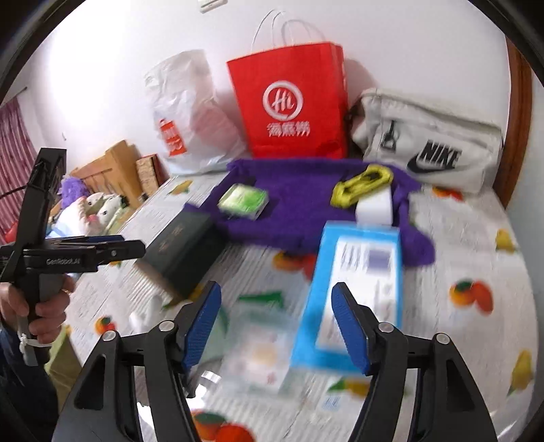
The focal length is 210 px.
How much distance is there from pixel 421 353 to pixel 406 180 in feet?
1.168

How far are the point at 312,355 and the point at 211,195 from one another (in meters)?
0.321

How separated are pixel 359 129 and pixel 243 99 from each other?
0.260 meters

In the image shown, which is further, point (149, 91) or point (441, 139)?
point (149, 91)

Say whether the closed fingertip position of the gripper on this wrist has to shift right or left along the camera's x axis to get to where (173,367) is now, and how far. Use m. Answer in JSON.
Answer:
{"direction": "left", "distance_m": 0.038}

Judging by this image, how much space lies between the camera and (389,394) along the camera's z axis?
0.134ft

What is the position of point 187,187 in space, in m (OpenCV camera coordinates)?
(-0.229, -0.113, 0.495)

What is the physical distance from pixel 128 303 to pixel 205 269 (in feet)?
0.510

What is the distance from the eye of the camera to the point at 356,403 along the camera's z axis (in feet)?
0.457

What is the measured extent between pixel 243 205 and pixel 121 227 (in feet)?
1.196

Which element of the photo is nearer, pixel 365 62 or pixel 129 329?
pixel 129 329

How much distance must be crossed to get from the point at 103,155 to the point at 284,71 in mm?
1037

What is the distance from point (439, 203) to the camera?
307 millimetres

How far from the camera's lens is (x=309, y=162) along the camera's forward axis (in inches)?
15.96

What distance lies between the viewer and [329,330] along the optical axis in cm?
15.2

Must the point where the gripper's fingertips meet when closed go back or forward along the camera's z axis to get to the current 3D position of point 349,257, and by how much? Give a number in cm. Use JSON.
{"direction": "forward", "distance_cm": 6.8}

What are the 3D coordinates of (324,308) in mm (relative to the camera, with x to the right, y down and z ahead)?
(41, 66, 167)

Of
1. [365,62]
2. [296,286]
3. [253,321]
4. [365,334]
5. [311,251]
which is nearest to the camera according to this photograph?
[365,334]

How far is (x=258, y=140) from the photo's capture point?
0.467 metres

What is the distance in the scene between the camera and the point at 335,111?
13.64 inches

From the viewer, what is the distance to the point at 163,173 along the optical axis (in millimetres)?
844

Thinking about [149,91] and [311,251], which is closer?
[311,251]

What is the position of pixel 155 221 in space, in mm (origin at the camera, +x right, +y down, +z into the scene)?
(-275, -22, 419)

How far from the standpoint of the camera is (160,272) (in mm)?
224

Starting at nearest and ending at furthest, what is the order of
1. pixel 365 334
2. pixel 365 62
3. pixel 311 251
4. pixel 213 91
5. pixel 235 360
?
pixel 365 334
pixel 235 360
pixel 311 251
pixel 365 62
pixel 213 91

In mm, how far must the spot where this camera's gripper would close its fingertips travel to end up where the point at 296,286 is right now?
130

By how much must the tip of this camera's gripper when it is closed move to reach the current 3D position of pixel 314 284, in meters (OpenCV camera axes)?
(0.034, 0.012, 0.058)
